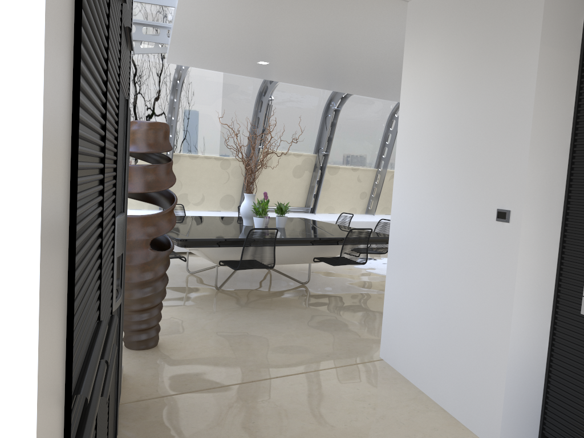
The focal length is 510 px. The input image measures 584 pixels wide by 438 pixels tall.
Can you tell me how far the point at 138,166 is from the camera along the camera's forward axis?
3.85 meters

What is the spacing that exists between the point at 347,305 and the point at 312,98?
485 centimetres

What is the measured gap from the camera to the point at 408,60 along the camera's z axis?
3.98 metres

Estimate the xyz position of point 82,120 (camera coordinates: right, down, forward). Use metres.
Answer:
(-0.41, -0.19, 0.98)

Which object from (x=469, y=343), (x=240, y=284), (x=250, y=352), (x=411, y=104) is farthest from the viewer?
(x=240, y=284)

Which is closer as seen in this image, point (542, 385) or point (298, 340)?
point (542, 385)

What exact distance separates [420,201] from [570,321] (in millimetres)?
1332

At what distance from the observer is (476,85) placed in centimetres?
314

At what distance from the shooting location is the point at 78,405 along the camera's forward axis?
3.61 ft

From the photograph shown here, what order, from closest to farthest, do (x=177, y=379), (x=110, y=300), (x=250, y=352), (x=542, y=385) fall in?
1. (x=110, y=300)
2. (x=542, y=385)
3. (x=177, y=379)
4. (x=250, y=352)

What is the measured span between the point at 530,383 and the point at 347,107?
305 inches

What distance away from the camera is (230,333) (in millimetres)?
4639

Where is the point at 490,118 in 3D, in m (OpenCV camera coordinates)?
(1.18, -0.59, 3.00)

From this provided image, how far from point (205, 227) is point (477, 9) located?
4.10 metres

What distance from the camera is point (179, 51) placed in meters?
6.21

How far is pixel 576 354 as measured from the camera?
8.86 feet

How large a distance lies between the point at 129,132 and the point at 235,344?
7.15 ft

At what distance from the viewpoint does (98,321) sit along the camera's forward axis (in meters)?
1.47

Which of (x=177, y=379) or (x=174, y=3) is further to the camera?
(x=174, y=3)

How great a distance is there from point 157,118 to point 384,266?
4577 mm

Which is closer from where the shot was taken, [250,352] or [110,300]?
[110,300]

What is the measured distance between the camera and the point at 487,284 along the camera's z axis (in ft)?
9.75

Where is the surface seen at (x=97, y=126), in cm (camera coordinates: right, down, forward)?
(-51, -25, 134)
